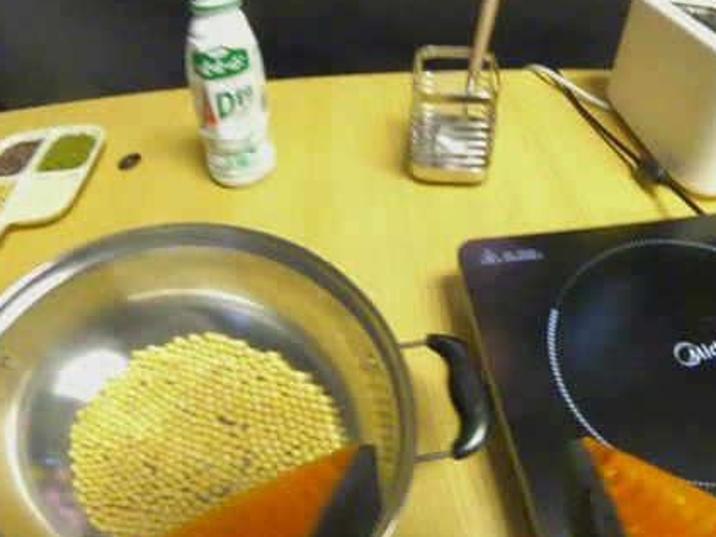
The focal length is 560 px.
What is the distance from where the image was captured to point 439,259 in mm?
428

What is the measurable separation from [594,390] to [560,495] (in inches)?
2.78

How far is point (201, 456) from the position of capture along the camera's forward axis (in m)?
0.319

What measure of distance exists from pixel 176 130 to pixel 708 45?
0.565 m

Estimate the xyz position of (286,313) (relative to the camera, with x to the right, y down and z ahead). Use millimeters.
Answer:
(-49, 35, 364)

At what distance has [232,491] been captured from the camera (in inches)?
11.83

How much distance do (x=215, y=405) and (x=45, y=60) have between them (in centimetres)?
62.6

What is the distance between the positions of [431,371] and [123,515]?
0.750 ft

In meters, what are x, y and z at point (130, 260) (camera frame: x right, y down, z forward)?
(-0.158, -0.002, 0.353)

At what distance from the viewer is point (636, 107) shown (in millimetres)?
509

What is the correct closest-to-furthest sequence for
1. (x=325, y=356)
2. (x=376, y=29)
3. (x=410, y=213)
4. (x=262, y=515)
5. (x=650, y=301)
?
(x=262, y=515), (x=650, y=301), (x=325, y=356), (x=410, y=213), (x=376, y=29)

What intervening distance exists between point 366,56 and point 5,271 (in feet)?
1.880

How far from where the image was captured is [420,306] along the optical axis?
0.396m

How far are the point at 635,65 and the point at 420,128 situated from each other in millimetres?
259

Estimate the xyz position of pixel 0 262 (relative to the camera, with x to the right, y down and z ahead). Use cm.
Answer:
(-34.4, 0.7, 44.0)

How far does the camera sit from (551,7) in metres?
0.682

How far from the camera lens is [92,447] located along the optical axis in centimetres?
31.9

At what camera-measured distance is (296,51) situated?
714mm

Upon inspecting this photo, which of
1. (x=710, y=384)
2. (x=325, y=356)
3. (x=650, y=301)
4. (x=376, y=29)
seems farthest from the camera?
(x=376, y=29)

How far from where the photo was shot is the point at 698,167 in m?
0.413

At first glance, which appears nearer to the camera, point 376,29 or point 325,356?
point 325,356

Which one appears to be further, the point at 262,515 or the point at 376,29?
the point at 376,29

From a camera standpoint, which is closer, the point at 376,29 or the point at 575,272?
the point at 575,272
